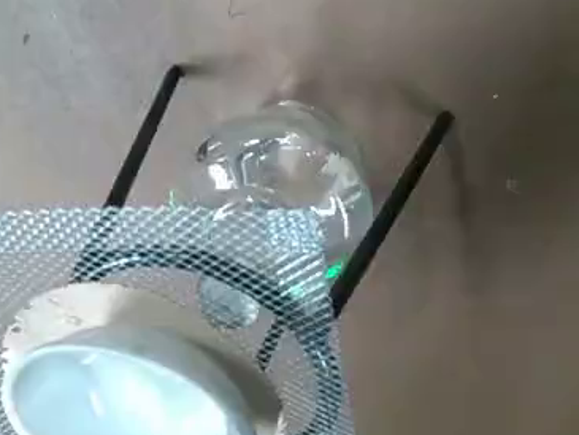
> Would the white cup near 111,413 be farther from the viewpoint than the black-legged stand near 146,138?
No
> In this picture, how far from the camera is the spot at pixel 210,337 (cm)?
Approx. 14.6 centimetres
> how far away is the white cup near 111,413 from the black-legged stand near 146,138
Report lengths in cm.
Approx. 10.6 centimetres
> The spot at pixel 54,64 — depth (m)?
Approx. 0.267 metres
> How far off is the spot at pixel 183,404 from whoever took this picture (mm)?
Approx. 149 millimetres
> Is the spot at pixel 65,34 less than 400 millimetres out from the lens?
Yes
